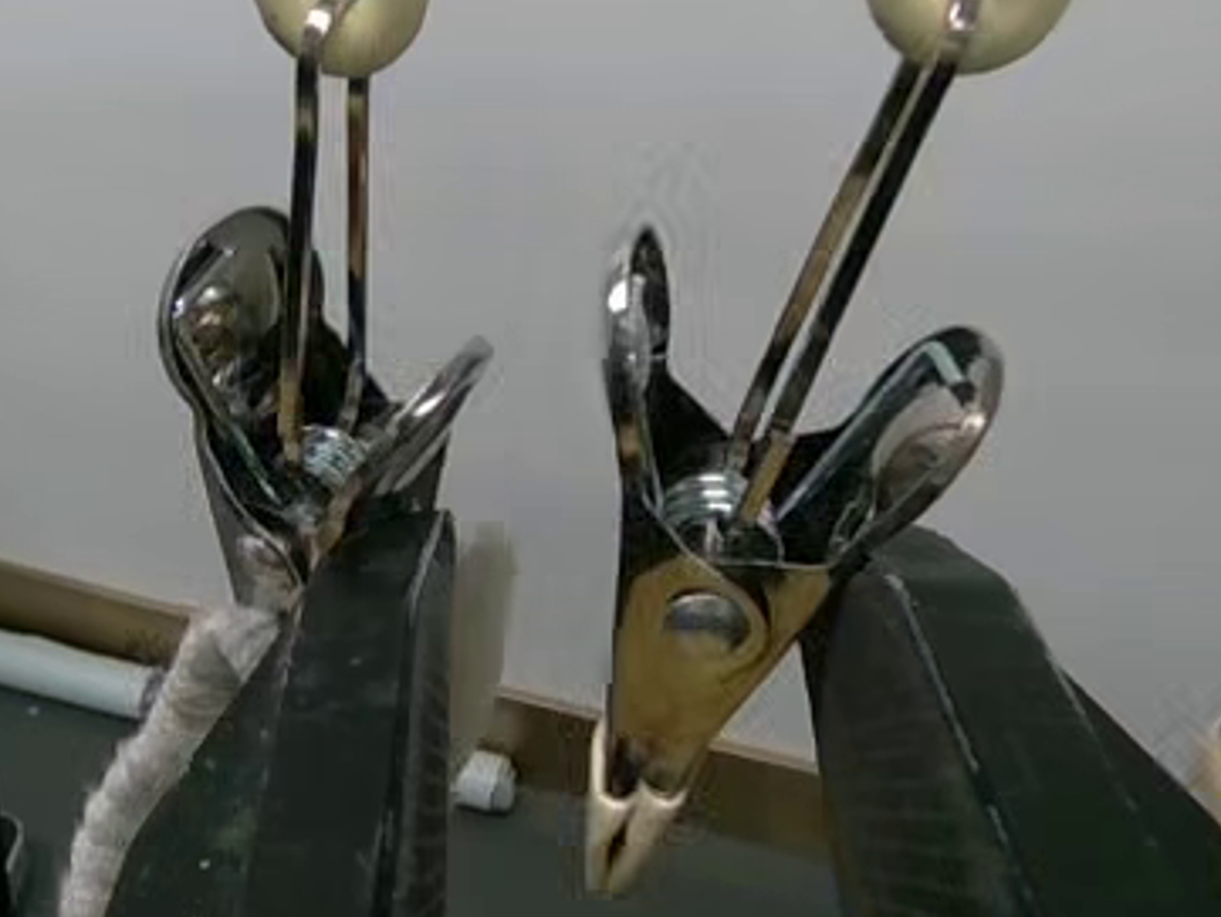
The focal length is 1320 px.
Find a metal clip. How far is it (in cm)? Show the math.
Location: (732, 556)
Opposite edges: (614, 427), (979, 440)
Size in the image = √((979 - 614)² + (440 - 427)²) = 365 px
True size ≈ 2.5 cm
Depth = focal length · true size / size in the image = 1320 · 2.5 / 365 = 9.0 cm
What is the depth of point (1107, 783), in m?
0.068
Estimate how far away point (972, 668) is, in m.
0.075
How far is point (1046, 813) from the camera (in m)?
0.066
